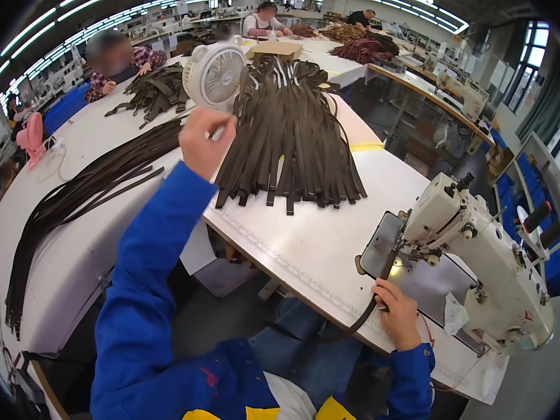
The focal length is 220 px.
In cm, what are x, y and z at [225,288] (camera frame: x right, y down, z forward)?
(-26.0, 36.7, 94.4)

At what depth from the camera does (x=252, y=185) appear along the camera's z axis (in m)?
0.47

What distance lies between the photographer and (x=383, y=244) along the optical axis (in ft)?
1.44

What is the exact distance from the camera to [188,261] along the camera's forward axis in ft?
2.11

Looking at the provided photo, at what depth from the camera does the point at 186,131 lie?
25.1cm

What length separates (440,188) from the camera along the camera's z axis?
0.827 feet

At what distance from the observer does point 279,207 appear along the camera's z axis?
18.61 inches

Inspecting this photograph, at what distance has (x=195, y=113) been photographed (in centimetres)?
24.8

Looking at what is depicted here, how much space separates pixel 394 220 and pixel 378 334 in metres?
0.28

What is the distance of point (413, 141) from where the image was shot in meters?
1.81

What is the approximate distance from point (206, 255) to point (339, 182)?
1.536 ft

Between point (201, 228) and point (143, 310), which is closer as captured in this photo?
point (143, 310)

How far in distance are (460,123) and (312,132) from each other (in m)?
1.64

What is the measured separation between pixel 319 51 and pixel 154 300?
1.85 m

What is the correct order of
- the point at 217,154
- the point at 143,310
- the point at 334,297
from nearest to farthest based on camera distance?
the point at 143,310, the point at 217,154, the point at 334,297

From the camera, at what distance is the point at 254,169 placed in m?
0.49

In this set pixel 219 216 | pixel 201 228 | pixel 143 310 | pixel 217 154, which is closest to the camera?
pixel 143 310

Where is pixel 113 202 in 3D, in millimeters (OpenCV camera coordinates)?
(-555, -31, 555)

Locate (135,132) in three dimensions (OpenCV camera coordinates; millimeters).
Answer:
(-543, -297, 632)

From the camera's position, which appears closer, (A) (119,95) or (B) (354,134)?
(B) (354,134)

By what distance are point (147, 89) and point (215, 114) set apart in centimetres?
79.2

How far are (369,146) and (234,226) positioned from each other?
475 mm

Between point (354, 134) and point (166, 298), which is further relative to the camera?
point (354, 134)
